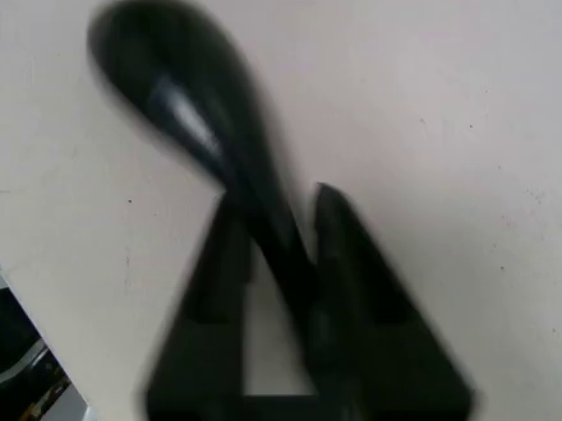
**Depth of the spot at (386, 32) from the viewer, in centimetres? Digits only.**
13.7

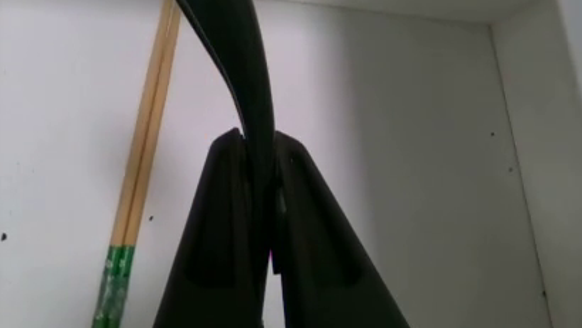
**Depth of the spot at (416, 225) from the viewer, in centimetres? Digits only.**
32.3

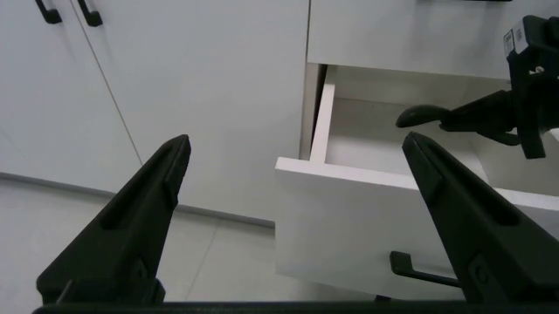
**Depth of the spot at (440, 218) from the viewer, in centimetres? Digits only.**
10.5

